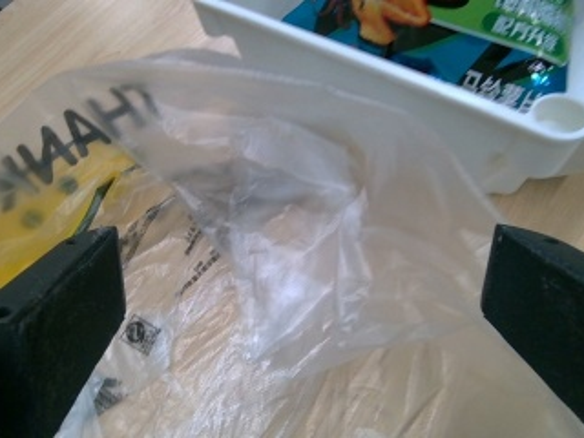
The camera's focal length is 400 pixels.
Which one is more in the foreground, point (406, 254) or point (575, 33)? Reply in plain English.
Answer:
Point (406, 254) is nearer the lens.
